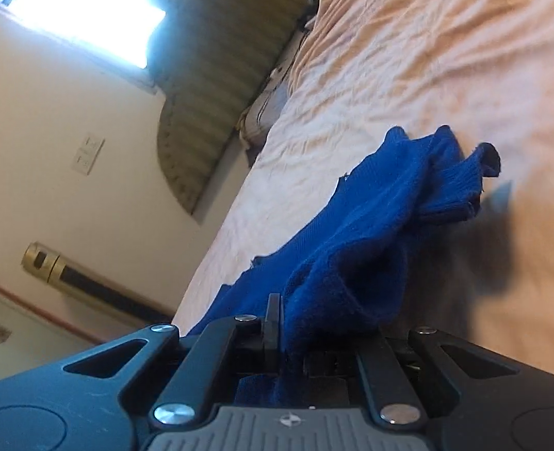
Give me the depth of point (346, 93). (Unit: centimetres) Around 50.5 cm.
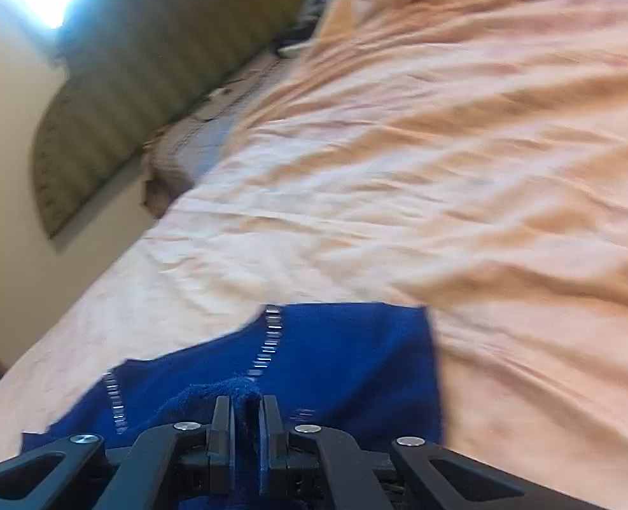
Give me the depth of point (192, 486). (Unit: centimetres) Around 8.5 cm.
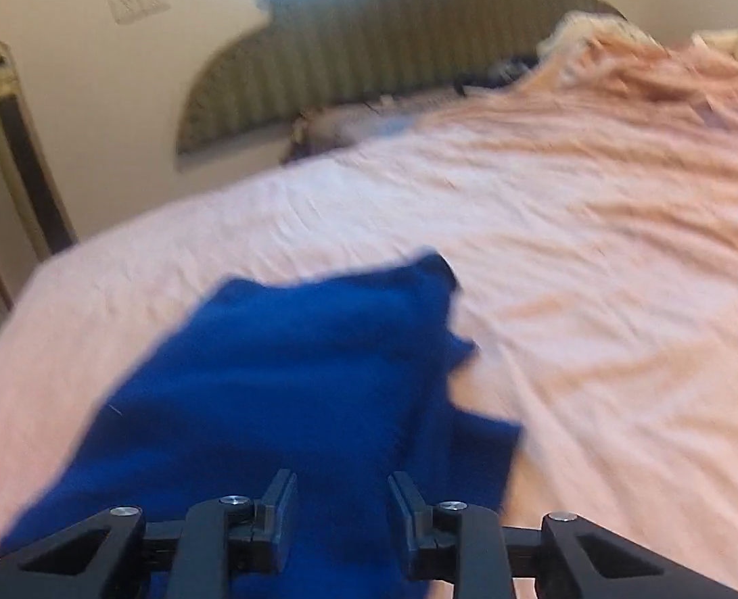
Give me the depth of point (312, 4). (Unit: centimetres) Around 144.3 cm.
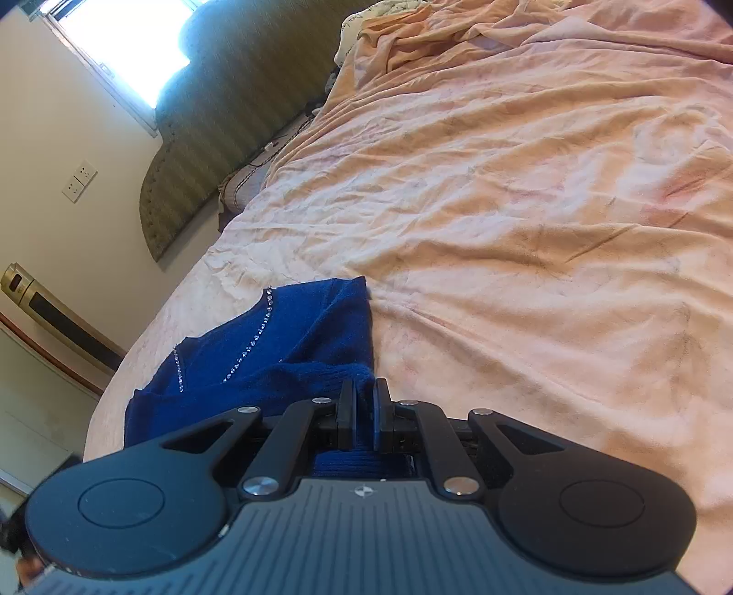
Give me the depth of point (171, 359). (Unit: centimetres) Around 39.2 cm.
